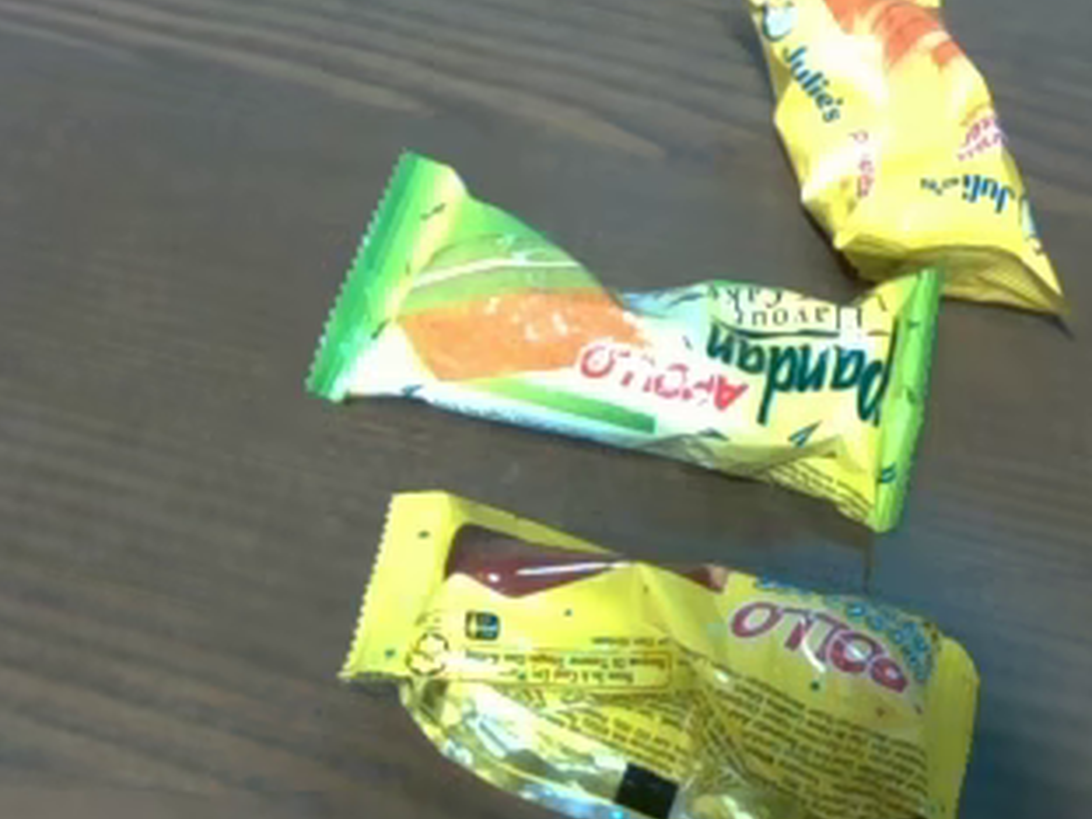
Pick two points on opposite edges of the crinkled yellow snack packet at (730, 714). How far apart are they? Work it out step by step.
Actual size ≈ 10.3 cm
Edge pixels: (359, 622), (963, 773)
Size in pixels = √((963 − 359)² + (773 − 622)²) = 623 px
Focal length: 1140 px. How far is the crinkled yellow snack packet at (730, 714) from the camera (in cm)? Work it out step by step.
Distance from the camera = focal length × actual size ÷ size in pixels = 1140 × 10.3 ÷ 623 = 18.8 cm
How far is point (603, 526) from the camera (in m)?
0.229
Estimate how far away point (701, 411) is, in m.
0.223
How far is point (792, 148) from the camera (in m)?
0.279
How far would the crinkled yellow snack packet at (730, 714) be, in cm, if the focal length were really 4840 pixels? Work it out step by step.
Distance from the camera = focal length × actual size ÷ size in pixels = 4840 × 10.3 ÷ 623 = 80.0 cm
